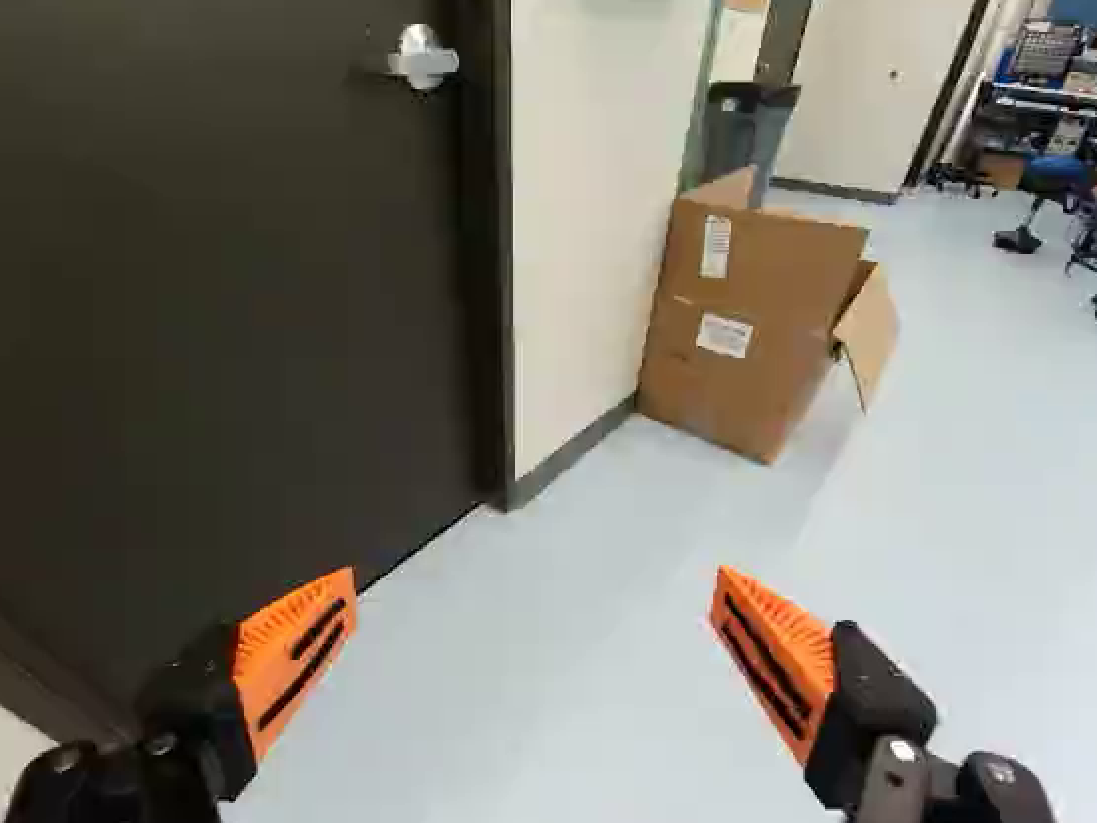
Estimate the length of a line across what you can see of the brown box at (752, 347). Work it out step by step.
Real size ~ 68.3 cm
Edges: (713, 443), (807, 215)
Size in pixels = sqrt((807 - 713)**2 + (443 - 215)**2) = 247 px
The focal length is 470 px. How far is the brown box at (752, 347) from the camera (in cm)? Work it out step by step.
Depth = focal length * real size / size in pixels = 470 * 68.3 / 247 = 130.0 cm
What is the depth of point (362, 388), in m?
0.874
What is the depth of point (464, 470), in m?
1.212
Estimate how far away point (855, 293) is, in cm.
142.1
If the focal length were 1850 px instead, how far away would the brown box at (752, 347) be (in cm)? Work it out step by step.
Depth = focal length * real size / size in pixels = 1850 * 68.3 / 247 = 511.6 cm
